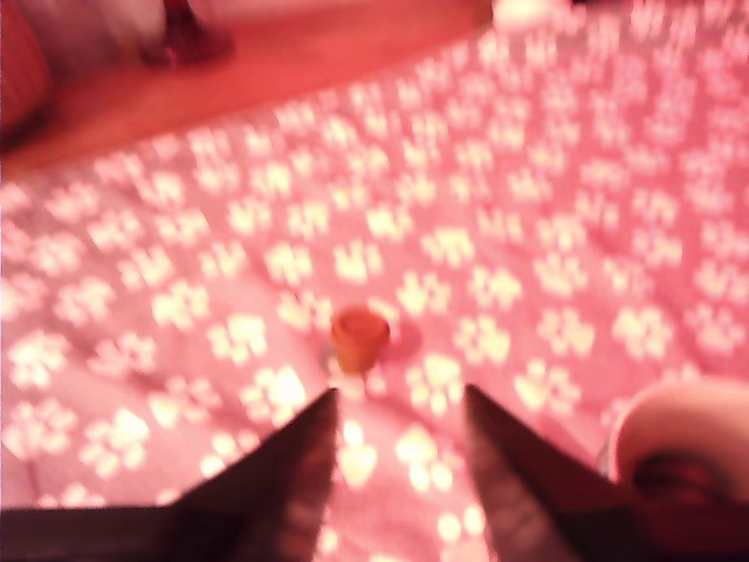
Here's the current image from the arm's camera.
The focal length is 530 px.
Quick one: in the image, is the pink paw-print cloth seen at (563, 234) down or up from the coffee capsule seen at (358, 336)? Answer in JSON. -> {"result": "up"}
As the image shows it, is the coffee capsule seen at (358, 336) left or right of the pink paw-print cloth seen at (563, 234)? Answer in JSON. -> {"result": "left"}
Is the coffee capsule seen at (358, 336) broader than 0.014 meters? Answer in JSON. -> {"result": true}
